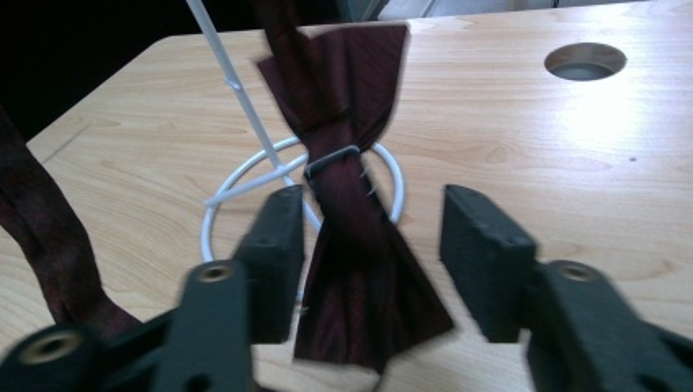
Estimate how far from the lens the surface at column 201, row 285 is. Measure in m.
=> 0.065 m
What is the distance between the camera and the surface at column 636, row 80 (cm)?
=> 22.8 cm
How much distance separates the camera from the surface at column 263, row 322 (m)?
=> 0.077 m
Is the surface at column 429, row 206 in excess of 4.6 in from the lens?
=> yes
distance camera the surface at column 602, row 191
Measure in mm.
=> 184 mm
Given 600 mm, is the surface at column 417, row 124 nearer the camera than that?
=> yes
